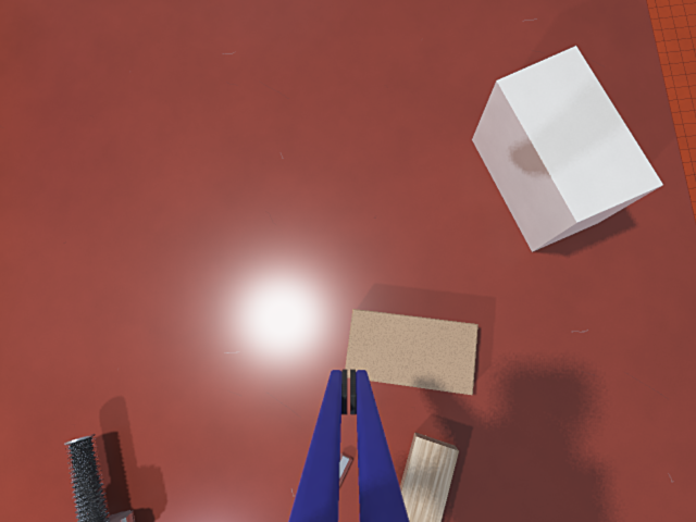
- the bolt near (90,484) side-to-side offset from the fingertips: left: 175 mm
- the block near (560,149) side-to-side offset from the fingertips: right: 126 mm
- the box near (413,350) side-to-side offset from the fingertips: right: 45 mm
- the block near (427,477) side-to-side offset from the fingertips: right: 53 mm
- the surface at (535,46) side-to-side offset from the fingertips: right: 154 mm
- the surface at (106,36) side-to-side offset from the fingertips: left: 221 mm
